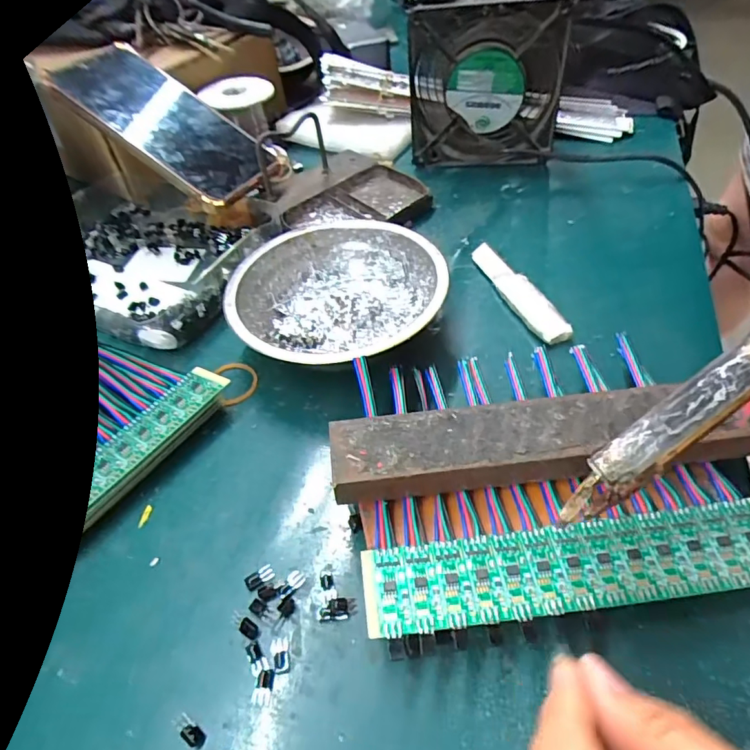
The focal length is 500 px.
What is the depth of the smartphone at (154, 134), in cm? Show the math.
Edge pixels: (79, 61), (251, 189)
Actual size across the view ≈ 16.3 cm
Apparent size = sqrt((251 - 79)^2 + (189 - 61)^2) = 214 px
Distance from the camera = focal length * actual size / apparent size = 500 * 16.3 / 214 = 38.1 cm
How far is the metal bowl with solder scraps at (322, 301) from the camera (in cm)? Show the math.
Edge pixels: (225, 319), (447, 264)
Actual size across the view ≈ 14.1 cm
Apparent size = sqrt((447 - 225)^2 + (319 - 264)^2) = 229 px
Distance from the camera = focal length * actual size / apparent size = 500 * 14.1 / 229 = 30.8 cm
